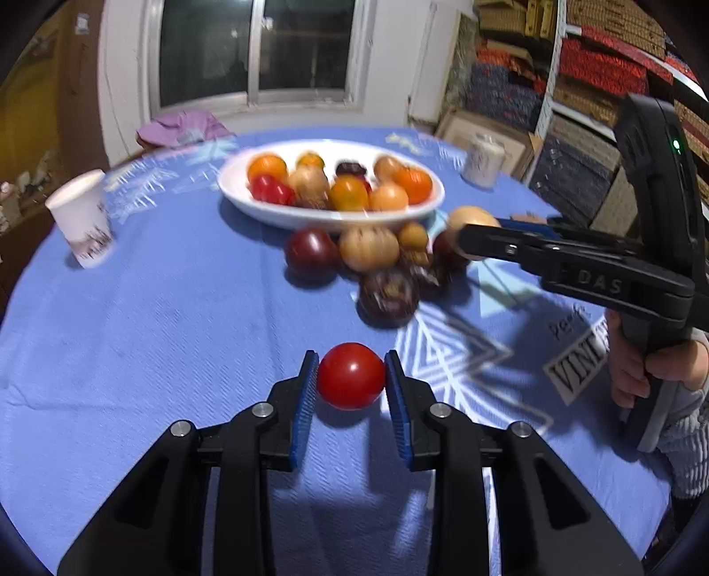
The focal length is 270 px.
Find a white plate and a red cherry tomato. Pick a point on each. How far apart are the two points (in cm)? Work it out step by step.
White plate: pixel (333, 150), depth ≈ 36.9 cm
Red cherry tomato: pixel (350, 372), depth ≈ 10.6 cm
Offset in the image plane ≈ 24.5 cm
Depth offset = 36.9 − 10.6 = 26.3 cm
Total distance = √(offset in the image plane² + depth offset²) = √(24.5² + 26.3²) = 35.9 cm
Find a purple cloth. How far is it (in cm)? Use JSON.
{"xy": [171, 130], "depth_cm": 74.9}
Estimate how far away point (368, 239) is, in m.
0.183
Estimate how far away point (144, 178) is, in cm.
33.7
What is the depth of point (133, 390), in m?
0.117
